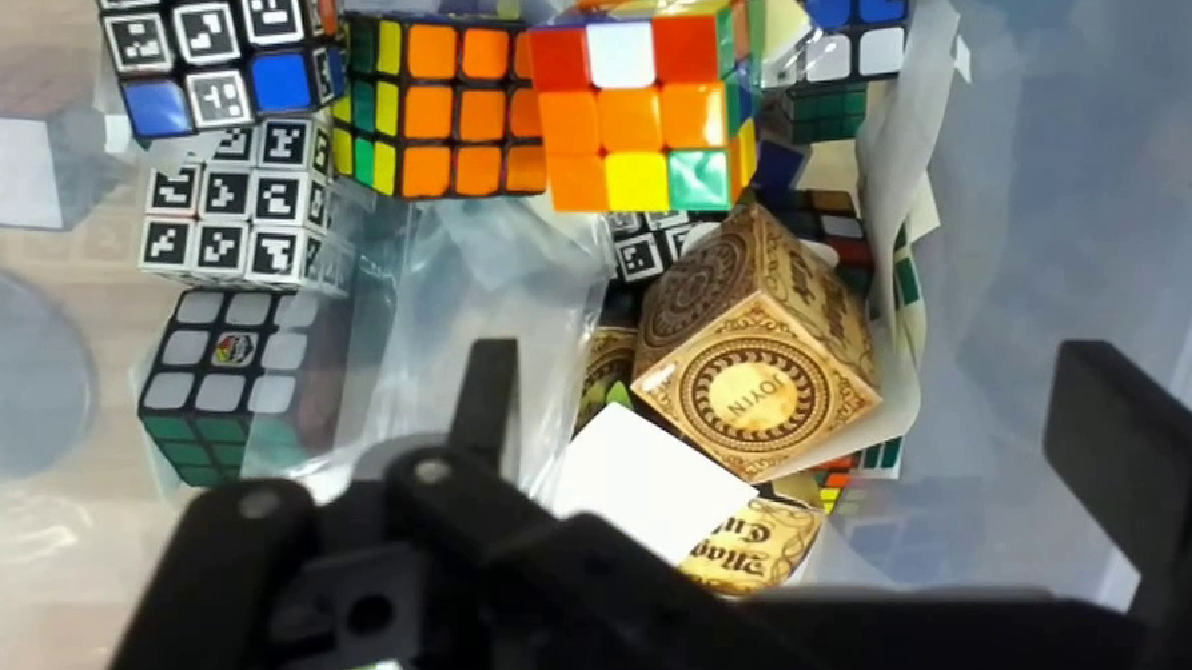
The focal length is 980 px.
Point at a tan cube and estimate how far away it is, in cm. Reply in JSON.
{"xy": [757, 377], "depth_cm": 31.2}
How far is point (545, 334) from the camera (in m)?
0.328
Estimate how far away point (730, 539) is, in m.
0.355
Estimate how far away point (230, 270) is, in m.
0.322
